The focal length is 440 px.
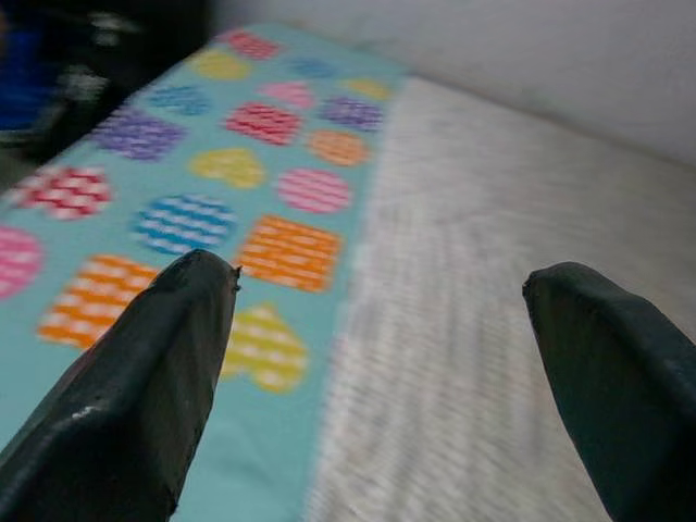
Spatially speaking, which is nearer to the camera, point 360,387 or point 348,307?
point 360,387

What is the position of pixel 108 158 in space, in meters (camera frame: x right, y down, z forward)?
(-0.387, -0.163, 0.706)

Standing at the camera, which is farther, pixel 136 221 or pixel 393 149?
pixel 393 149

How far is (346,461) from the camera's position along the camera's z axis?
1.483 feet

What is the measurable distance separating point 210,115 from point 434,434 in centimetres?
70.8

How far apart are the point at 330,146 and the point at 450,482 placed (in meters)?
0.65

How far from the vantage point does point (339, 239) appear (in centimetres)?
69.9

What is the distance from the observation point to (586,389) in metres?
0.08

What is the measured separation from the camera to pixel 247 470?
416 mm

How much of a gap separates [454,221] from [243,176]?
1.267ft

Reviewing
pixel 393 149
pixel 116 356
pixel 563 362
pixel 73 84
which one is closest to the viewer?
pixel 116 356

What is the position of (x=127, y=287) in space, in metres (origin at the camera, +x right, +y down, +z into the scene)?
(-0.270, 0.034, 0.537)

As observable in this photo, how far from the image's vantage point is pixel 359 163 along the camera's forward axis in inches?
34.47

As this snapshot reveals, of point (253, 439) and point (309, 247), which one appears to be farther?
point (309, 247)

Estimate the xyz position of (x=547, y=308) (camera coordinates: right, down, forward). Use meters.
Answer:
(0.043, 0.011, 0.095)

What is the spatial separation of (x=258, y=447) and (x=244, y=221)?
13.84 inches

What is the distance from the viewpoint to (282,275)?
2.012ft

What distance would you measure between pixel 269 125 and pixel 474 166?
0.46 meters

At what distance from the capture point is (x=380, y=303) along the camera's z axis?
2.039 ft

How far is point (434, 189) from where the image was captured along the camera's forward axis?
2.869 ft

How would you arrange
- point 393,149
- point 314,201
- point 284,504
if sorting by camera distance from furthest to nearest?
point 393,149, point 314,201, point 284,504

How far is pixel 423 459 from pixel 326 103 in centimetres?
80.1

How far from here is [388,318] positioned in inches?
23.83
